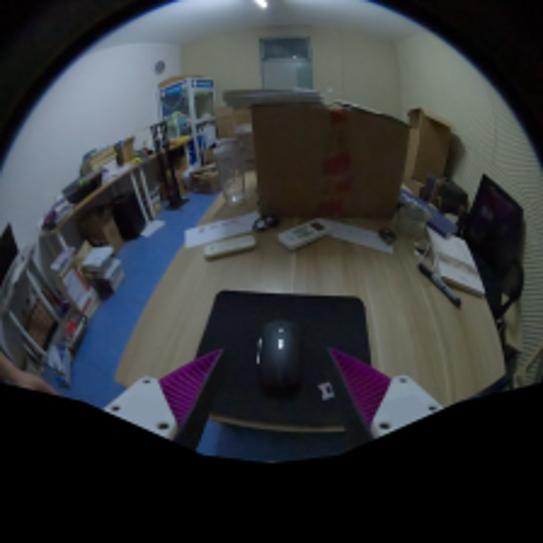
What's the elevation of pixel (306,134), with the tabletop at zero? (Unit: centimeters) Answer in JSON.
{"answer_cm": 23.0}
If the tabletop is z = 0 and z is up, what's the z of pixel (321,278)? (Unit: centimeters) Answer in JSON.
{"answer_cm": 0.0}
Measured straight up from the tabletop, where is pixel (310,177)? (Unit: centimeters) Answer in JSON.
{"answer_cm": 12.1}
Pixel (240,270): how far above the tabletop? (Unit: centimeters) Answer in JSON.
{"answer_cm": 0.0}
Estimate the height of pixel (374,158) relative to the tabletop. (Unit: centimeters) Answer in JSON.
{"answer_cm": 18.6}
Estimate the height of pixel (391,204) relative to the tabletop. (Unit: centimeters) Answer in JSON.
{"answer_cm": 5.3}
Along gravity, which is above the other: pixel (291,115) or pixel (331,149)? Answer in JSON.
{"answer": "pixel (291,115)"}
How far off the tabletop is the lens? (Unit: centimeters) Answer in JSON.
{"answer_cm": 29.0}
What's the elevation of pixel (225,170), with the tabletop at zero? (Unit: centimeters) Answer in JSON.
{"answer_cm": 11.8}
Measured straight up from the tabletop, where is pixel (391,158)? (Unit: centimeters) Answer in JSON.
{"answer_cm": 19.5}
